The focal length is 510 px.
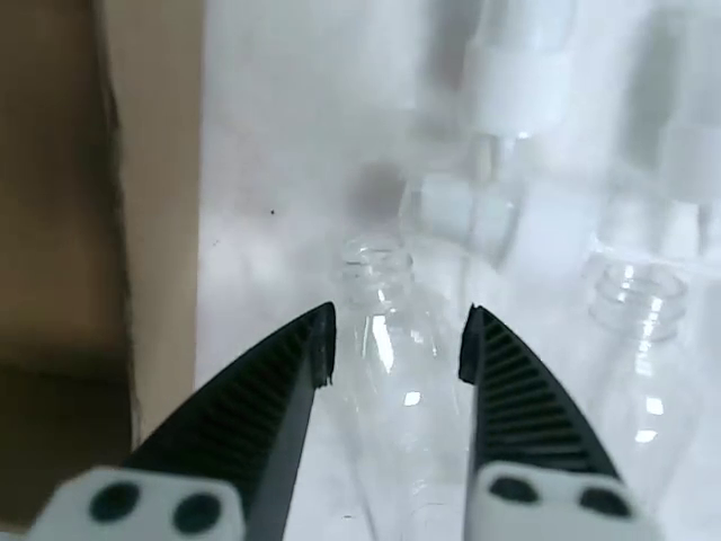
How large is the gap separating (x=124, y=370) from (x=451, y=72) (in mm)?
134

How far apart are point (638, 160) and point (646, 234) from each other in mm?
22

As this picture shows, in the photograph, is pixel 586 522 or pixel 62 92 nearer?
pixel 586 522

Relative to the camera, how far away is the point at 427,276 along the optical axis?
15.2 cm

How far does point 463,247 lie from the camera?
0.482ft

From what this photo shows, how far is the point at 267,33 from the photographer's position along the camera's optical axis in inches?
4.92

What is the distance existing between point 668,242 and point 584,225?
2.5cm

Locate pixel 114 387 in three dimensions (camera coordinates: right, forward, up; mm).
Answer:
(-83, 167, -38)

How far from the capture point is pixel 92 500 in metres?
0.073

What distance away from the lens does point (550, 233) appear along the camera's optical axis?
145mm

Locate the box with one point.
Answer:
[152,169]

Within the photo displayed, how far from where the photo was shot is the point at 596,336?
158 millimetres

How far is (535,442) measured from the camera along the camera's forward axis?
0.089 metres

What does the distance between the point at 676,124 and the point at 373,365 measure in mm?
110

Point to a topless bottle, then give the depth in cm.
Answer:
(385, 295), 15.5 cm

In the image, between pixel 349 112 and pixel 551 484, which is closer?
pixel 551 484

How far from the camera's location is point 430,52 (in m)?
0.125

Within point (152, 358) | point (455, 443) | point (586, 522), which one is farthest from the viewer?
point (455, 443)

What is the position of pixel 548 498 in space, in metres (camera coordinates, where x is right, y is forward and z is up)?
(0.026, 0.075, -0.033)
